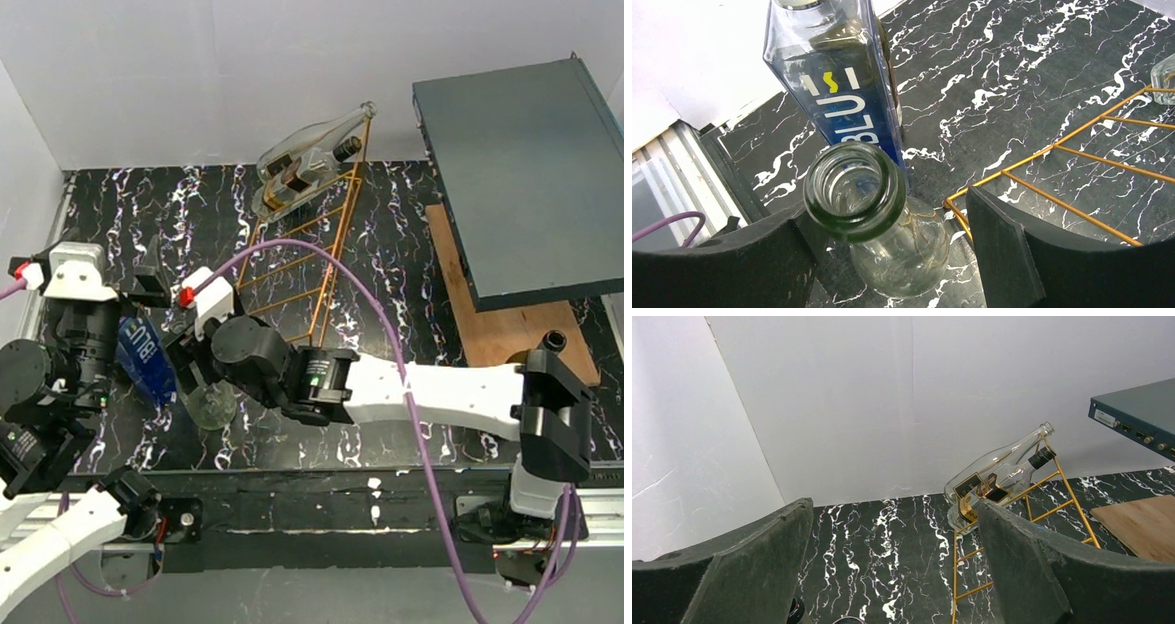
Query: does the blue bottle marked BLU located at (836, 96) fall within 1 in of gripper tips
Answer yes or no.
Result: No
